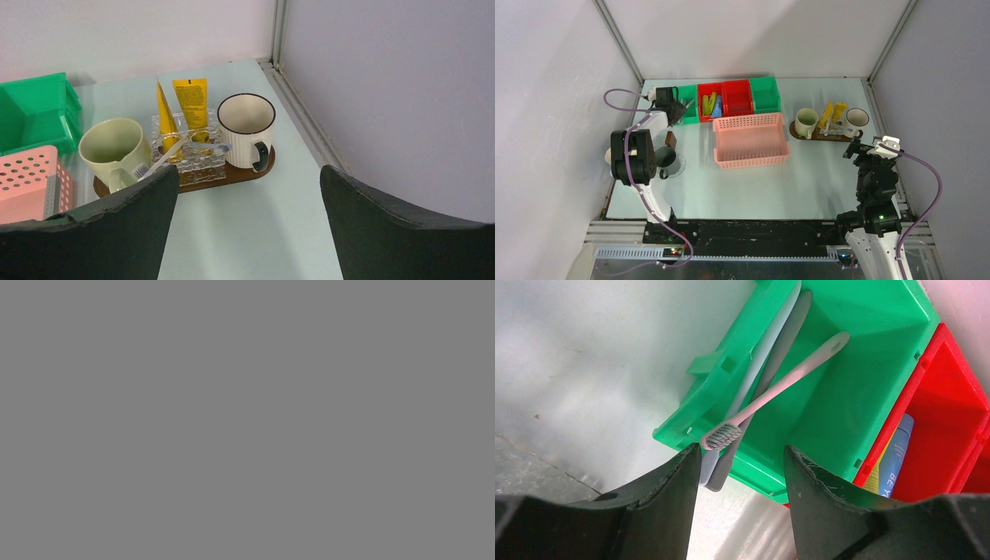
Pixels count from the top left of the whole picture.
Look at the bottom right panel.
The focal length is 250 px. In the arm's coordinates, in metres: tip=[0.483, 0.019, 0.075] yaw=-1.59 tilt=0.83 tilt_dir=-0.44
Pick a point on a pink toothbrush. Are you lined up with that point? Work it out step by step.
Pink toothbrush: pixel (787, 376)
Where the gripper would land if lowered straight down: (735, 449)
Offset right in the picture ≈ 0.046 m
Offset up in the picture ≈ 0.046 m
Picture right, in the arm's axes = (cos(yaw), sin(yaw)) = (cos(-1.59), sin(-1.59)) = (-0.019, -1.000)
Picture up, in the arm's axes = (-sin(yaw), cos(yaw)) = (1.000, -0.019)
Move = offset right * picture right + offset up * picture up = 0.046 * (-0.019, -1.000) + 0.046 * (1.000, -0.019) = (0.045, -0.047) m
New position = tip + move = (0.483, 0.019) + (0.045, -0.047) = (0.528, -0.028) m
Distance to move = sqrt(0.045^2 + (-0.047)^2) = 0.065 m
Lined up (within 0.02 m)? 0.065 >= 0.02, so no
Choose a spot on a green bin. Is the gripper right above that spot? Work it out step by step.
Green bin: pixel (857, 396)
Where the gripper would land if lowered straight down: (735, 449)
Offset right in the picture ≈ 0.102 m
Offset up in the picture ≈ 0.031 m
Picture right, in the arm's axes = (cos(yaw), sin(yaw)) = (cos(-1.59), sin(-1.59)) = (-0.019, -1.000)
Picture up, in the arm's axes = (-sin(yaw), cos(yaw)) = (1.000, -0.019)
Move = offset right * picture right + offset up * picture up = 0.102 * (-0.019, -1.000) + 0.031 * (1.000, -0.019) = (0.029, -0.103) m
New position = tip + move = (0.483, 0.019) + (0.029, -0.103) = (0.512, -0.084) m
Distance to move = sqrt(0.029^2 + (-0.103)^2) = 0.107 m
Lined up (within 0.02 m)? 0.107 >= 0.02, so no
